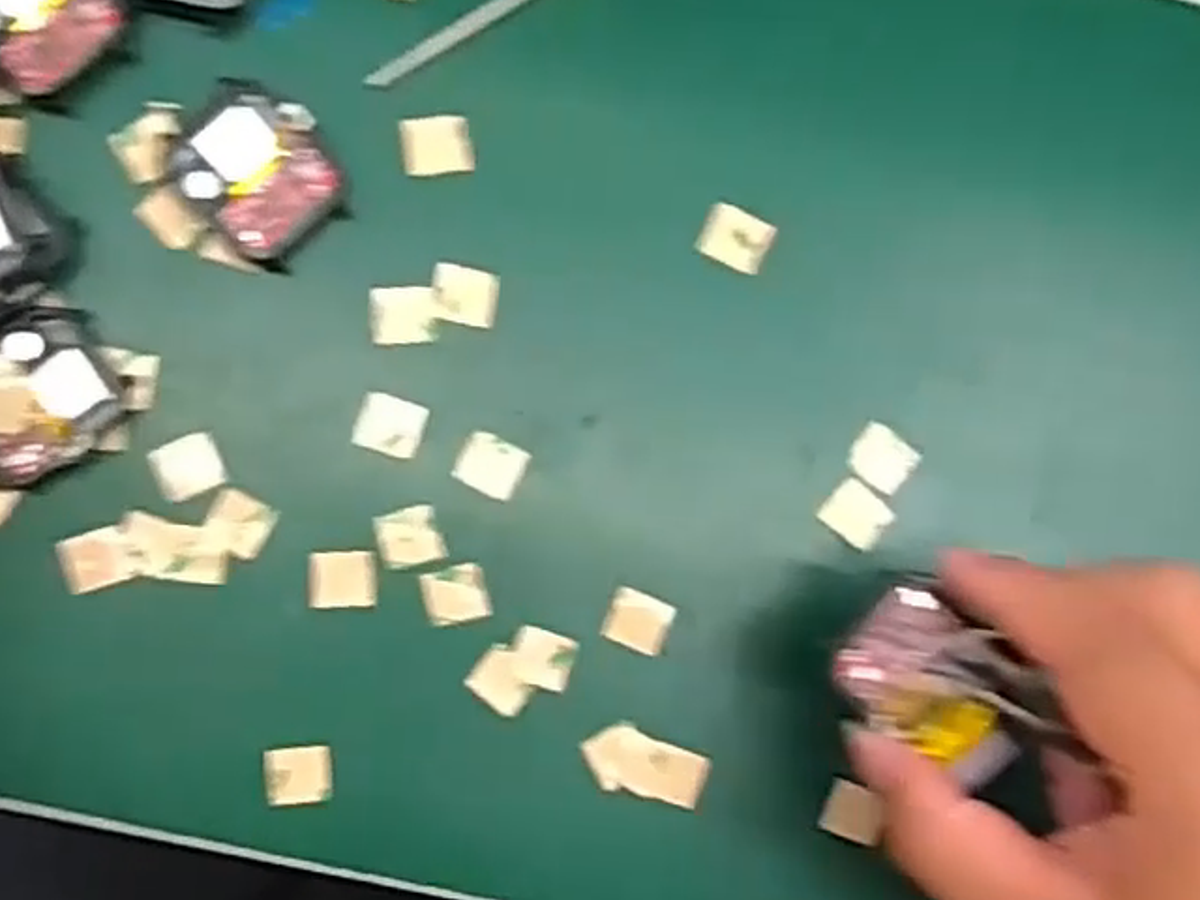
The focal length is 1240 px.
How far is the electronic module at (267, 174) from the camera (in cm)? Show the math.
Edge pixels: (200, 108), (316, 232)
Physical size ≈ 4.6 cm
Size in pixels = √((316 - 200)² + (232 - 108)²) = 170 px
Depth = focal length · physical size / size in pixels = 1240 · 4.6 / 170 = 33.6 cm
